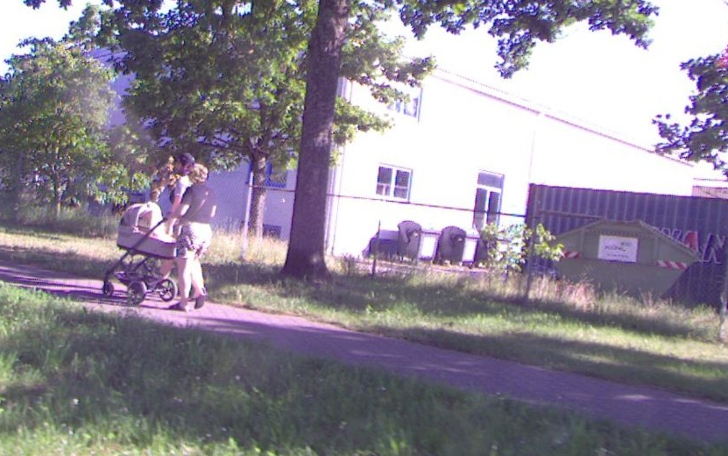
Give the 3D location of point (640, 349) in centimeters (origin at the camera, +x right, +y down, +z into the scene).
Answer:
(332, 142, 1075)

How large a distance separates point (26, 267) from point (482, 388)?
8.46 m

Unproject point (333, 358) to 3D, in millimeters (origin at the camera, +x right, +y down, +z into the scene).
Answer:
(-271, 1050, 7232)

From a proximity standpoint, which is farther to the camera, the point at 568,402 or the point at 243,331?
the point at 243,331

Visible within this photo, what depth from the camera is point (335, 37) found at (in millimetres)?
13230

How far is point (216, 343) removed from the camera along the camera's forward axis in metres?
7.36

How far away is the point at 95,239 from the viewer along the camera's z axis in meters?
18.8

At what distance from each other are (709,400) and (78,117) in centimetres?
2095

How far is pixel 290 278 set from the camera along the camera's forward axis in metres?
12.9

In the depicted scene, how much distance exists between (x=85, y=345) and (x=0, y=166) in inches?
690

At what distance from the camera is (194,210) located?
378 inches

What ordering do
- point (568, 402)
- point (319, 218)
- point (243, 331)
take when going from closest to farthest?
point (568, 402) → point (243, 331) → point (319, 218)

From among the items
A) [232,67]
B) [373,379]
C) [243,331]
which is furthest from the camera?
[232,67]

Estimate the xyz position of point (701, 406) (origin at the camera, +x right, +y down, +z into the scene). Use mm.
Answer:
(2961, 1518, 7888)

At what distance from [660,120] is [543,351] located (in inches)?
293

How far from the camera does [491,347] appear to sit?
9494 millimetres

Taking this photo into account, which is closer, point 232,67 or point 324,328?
point 324,328

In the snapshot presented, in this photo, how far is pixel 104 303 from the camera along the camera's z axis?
9.65 metres

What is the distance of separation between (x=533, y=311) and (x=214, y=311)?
19.3 ft

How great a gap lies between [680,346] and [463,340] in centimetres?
411

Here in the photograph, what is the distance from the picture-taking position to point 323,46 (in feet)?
43.3

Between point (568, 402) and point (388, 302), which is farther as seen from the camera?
point (388, 302)

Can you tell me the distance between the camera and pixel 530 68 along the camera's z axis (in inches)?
601
